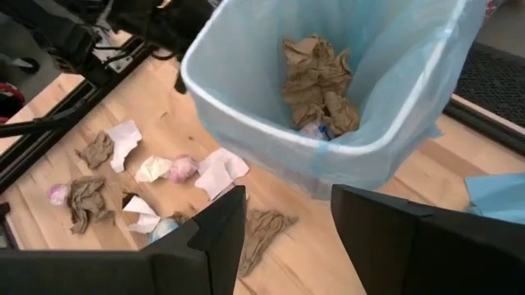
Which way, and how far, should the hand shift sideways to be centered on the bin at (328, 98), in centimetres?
Right: 7.7 cm.

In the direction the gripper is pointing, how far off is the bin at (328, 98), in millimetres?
267 mm.

